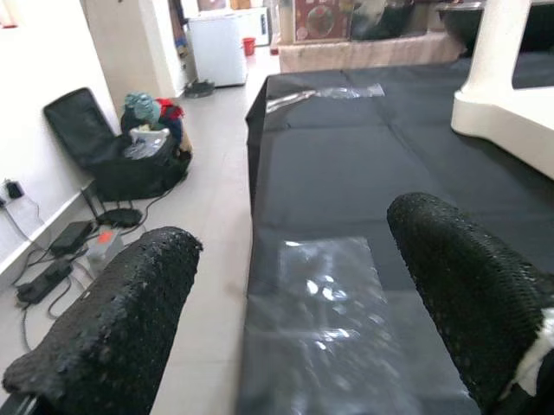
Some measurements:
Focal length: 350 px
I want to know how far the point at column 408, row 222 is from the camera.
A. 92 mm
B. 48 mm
A
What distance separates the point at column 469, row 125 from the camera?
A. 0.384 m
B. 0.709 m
A
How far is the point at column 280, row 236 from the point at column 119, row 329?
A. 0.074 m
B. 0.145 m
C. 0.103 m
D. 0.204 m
D
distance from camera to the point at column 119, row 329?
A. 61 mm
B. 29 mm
A
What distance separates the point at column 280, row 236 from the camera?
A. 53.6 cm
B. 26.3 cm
B
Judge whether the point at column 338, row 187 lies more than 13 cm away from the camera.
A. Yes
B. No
A
